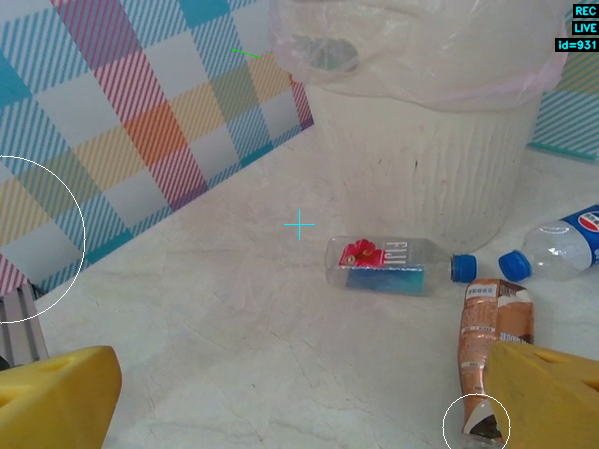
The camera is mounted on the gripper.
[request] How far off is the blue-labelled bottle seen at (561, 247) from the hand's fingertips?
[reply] about 38.6 centimeters
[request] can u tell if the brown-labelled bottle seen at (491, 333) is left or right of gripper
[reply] right
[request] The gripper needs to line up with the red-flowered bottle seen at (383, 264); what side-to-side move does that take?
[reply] right by 9.2 centimeters
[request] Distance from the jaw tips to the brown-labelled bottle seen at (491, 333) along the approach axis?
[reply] about 16.7 centimeters
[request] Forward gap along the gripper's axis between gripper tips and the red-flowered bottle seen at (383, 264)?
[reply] about 26.9 centimeters
